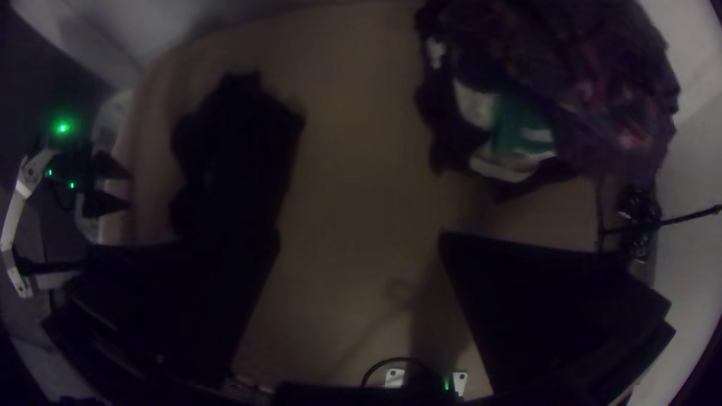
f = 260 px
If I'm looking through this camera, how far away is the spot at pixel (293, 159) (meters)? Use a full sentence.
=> From the viewpoint of this photo, the spot at pixel (293, 159) is 0.397 meters away.
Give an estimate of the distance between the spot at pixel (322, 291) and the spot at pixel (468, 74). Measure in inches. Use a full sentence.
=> The actual distance between the spot at pixel (322, 291) and the spot at pixel (468, 74) is close to 12.9 inches.
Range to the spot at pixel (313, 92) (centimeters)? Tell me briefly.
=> The spot at pixel (313, 92) sits 42.1 centimeters from the camera.
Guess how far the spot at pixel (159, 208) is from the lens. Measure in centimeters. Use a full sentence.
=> The spot at pixel (159, 208) is at a depth of 44.2 centimeters.
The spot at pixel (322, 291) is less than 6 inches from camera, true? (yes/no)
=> No
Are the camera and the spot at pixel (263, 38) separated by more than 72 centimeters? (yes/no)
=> No
